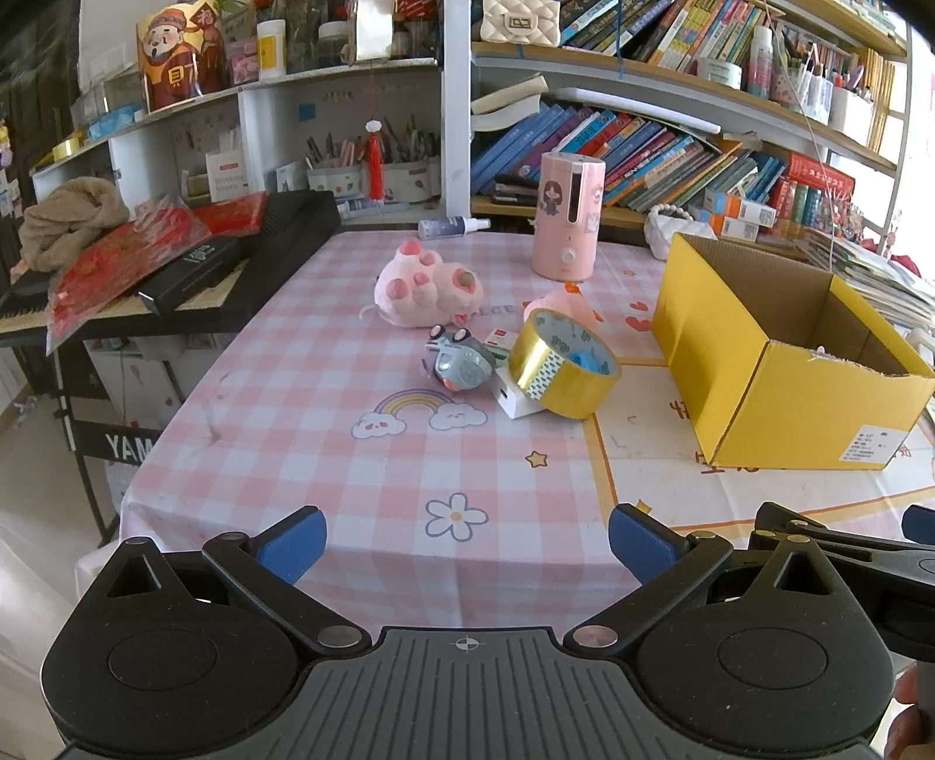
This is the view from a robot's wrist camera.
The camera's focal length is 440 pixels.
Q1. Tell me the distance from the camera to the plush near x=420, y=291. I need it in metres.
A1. Roughly 0.409 metres from the viewpoint.

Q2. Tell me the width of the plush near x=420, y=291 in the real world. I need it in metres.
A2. Around 0.101 metres across.

